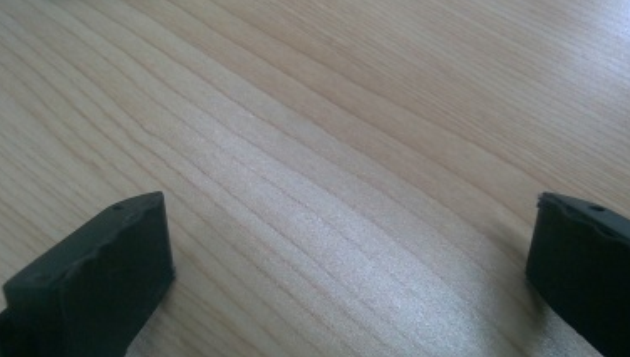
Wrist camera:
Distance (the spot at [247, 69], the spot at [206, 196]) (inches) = 1.9
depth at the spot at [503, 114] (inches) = 4.7
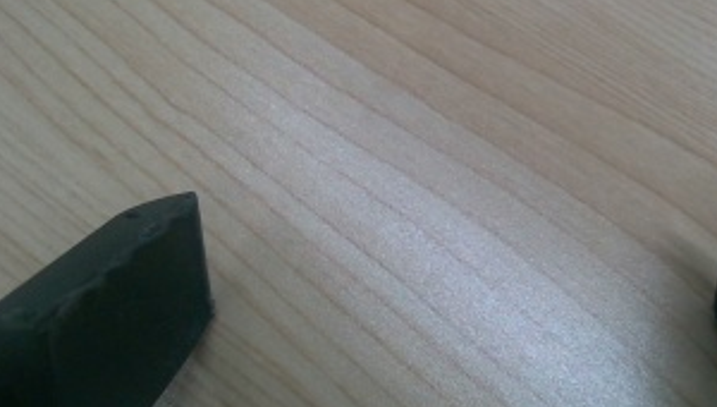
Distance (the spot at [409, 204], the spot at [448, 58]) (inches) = 1.5
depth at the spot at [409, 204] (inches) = 4.1
